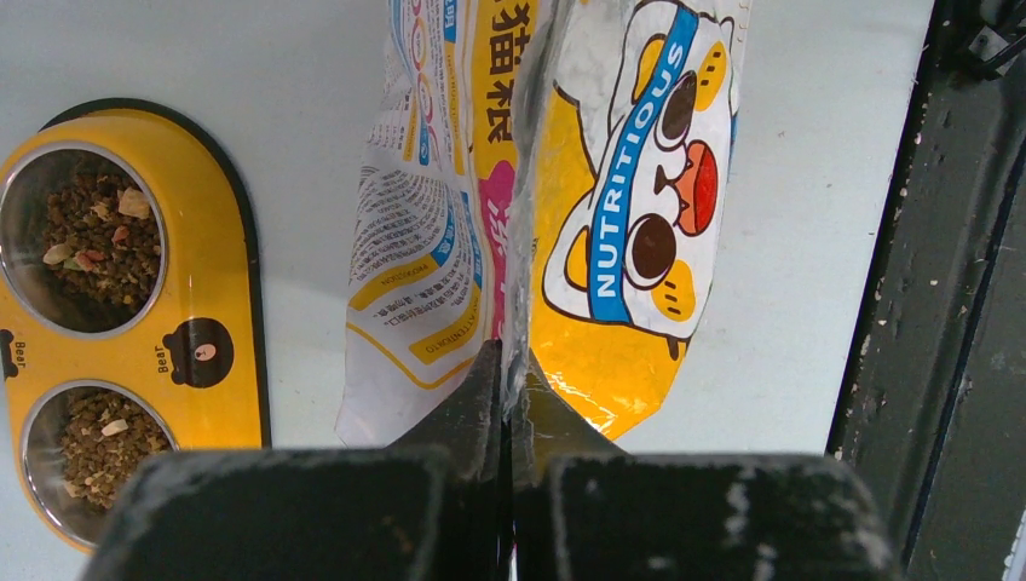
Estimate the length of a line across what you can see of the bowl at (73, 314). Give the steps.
True size ≈ 13.8 cm
Edges: (84, 143), (84, 337)
Apparent size = 337 − 143 = 194 px
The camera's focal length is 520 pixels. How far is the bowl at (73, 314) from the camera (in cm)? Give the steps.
Depth = focal length × true size / apparent size = 520 × 13.8 / 194 = 37.0 cm
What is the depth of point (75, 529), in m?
0.402
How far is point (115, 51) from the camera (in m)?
0.389
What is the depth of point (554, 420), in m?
0.090
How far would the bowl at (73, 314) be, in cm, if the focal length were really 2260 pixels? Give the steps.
Depth = focal length × true size / apparent size = 2260 × 13.8 / 194 = 160.8 cm
